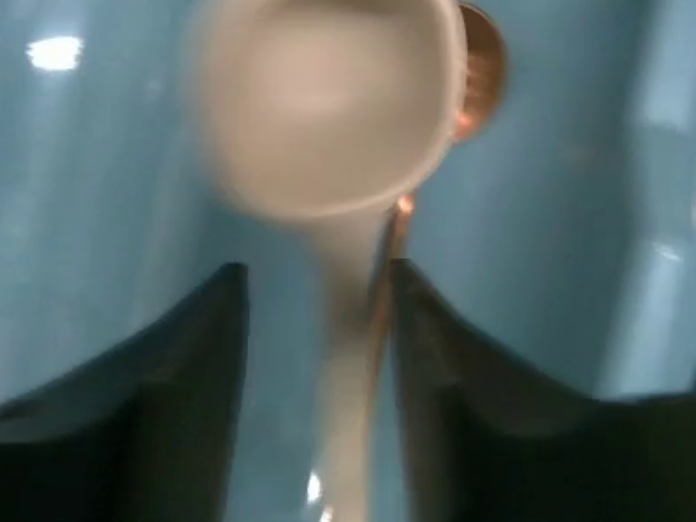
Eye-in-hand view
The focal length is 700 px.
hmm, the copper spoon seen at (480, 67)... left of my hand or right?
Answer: right
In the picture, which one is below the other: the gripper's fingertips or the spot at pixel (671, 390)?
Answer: the spot at pixel (671, 390)
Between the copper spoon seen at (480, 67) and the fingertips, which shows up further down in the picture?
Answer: the fingertips
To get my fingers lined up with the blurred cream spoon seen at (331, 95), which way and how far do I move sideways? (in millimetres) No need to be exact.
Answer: right 3
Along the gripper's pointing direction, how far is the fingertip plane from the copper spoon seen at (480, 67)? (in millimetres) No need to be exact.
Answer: 92
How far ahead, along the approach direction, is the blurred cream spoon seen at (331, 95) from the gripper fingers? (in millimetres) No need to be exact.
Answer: 33
